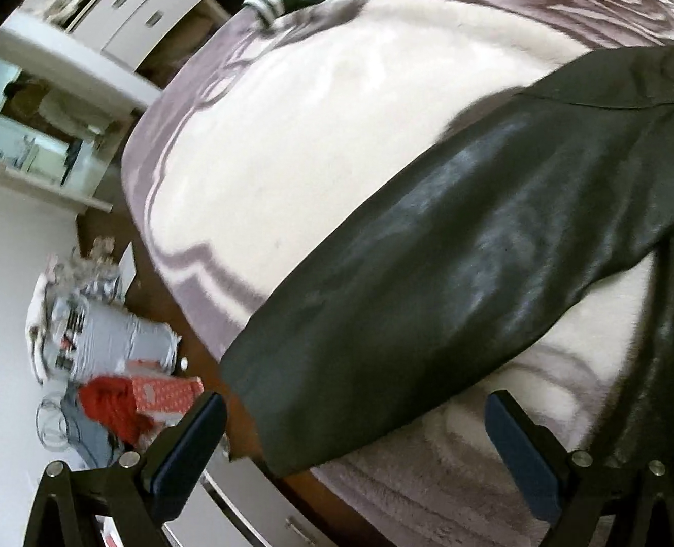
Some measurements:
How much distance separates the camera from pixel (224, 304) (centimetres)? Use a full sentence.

The distance from the camera to pixel (224, 304) comes out to 28.8 centimeters.

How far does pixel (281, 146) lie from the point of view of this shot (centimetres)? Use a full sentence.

In this image, the depth of pixel (281, 146) is roughly 30.5 centimeters.

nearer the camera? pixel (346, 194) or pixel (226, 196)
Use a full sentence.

Of pixel (346, 194) and pixel (226, 196), the one in front from the camera's view is pixel (346, 194).

